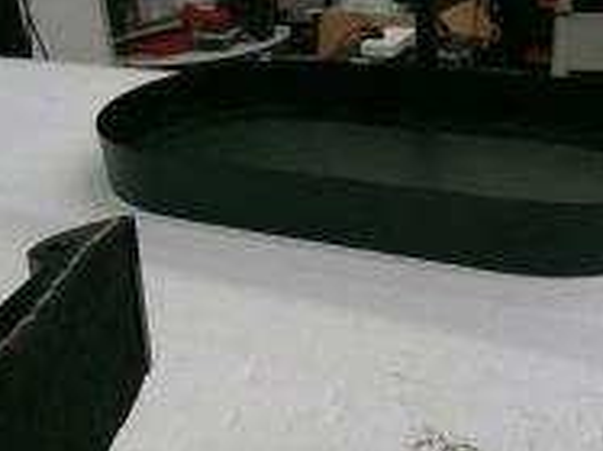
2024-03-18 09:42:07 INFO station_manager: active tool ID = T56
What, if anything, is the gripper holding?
The visible part of the gripper does not appear to be holding anything.

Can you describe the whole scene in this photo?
A large, dark, low-sided tray with a rounded end sits on a white surface, with a dark gripper finger at the lower left. Behind it is a cluttered background with red items, a cardboard-coloured object and a white object.

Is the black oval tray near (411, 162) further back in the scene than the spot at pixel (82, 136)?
No

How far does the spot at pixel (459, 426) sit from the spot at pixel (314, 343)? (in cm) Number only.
5.7

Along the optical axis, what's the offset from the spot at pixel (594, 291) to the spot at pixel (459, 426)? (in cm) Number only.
-5.0

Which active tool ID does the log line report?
The log line reports the active tool ID as T56.

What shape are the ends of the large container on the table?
The end that can be seen is rounded.

